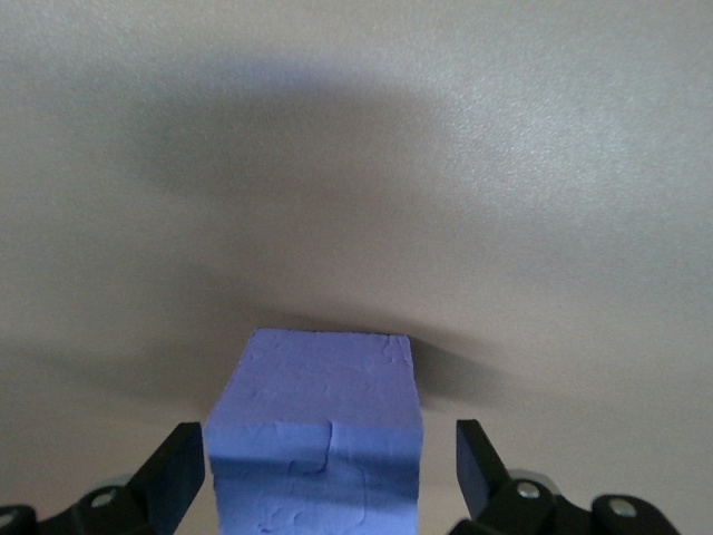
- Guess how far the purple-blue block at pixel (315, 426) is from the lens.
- About 11.9 cm.
